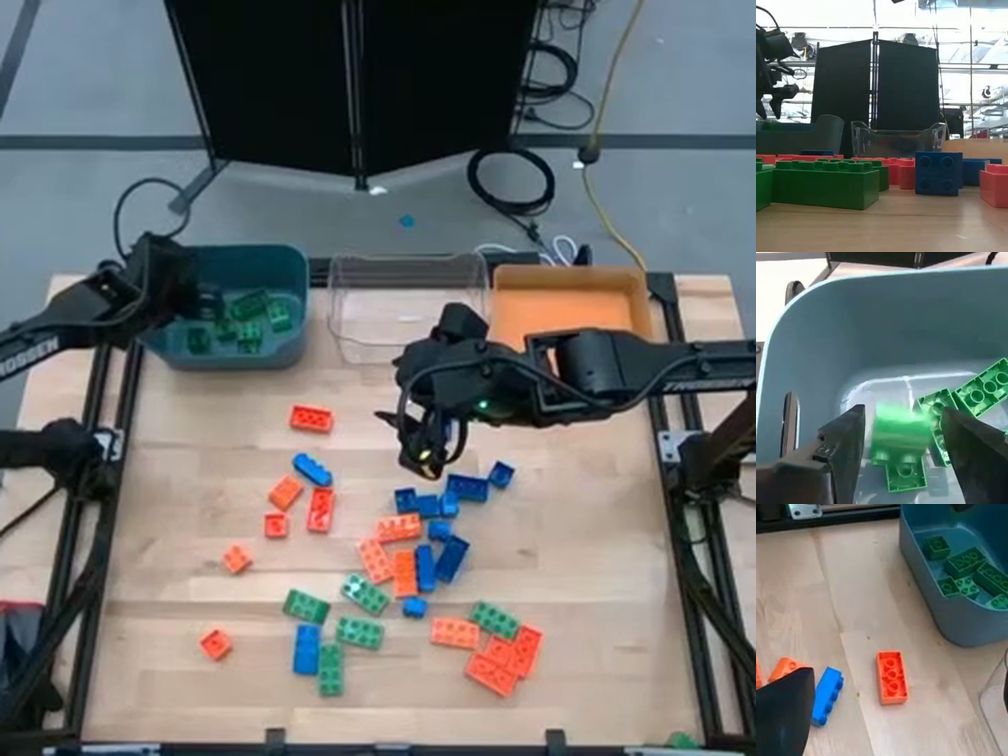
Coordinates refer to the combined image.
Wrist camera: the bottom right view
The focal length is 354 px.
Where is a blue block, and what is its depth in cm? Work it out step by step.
Position in the image: (825, 693)
Edge pixels: (813, 725), (837, 668)
Span in pixels = sqrt((837 - 813)^2 + (725 - 668)^2) = 62 px
True span ≈ 7.0 cm
Depth = focal length * true span / span in pixels = 354 * 7.0 / 62 = 40.0 cm
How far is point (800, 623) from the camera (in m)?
0.484
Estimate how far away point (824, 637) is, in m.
0.478
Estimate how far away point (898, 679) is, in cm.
44.3
